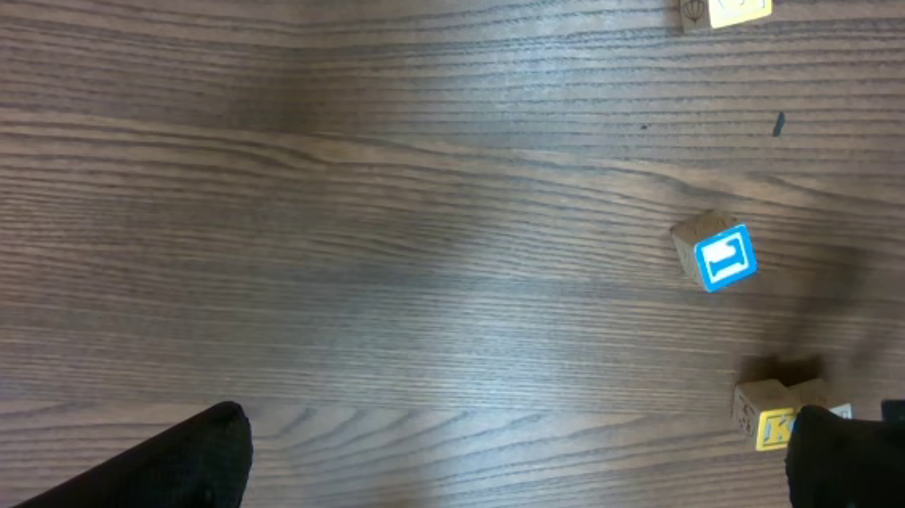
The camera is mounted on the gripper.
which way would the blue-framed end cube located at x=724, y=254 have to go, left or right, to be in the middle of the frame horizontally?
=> left
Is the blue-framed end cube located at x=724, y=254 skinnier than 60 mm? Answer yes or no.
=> yes
